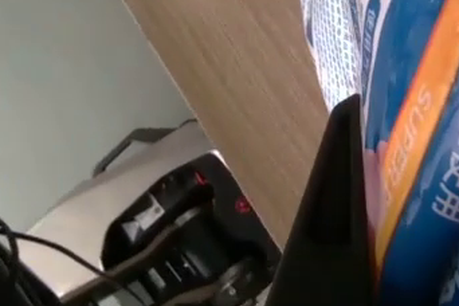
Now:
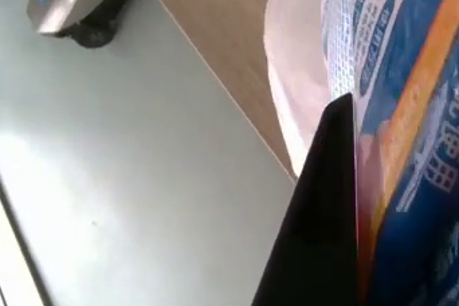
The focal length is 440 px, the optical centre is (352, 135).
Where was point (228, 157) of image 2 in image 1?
[41, 38]
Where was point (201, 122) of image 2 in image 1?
out of view
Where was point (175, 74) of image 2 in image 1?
out of view
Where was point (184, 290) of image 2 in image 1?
out of view
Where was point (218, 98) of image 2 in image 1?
out of view
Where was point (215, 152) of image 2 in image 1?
[25, 30]
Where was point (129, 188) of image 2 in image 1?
out of view
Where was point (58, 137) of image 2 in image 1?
out of view
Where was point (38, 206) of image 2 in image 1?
out of view
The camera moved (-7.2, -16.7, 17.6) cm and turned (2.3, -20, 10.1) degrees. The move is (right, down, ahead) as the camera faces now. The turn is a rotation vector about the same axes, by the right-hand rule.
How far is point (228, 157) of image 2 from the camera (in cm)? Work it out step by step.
In image 1: (41, 38)
Lens distortion: small
Corrected for the turn = (41, 38) rotated by (-2.3, 20, -10.1) degrees = (224, 105)
Parallax in y = 105 - 157 = -52 px
Pixels from centre = 105 - 135 = -30 px
Depth = (focal length * move down - pixels from centre * move ahead) / parallax = (440 * (-16.7) - (-30) * 17.6) / (-52) = (-7348 - (-528)) / (-52) = -6820 / (-52) = 131.2 cm
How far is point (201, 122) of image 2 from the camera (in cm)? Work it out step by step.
In image 1: out of view, so can't triangulate
Estimated depth ~ 135.9 cm
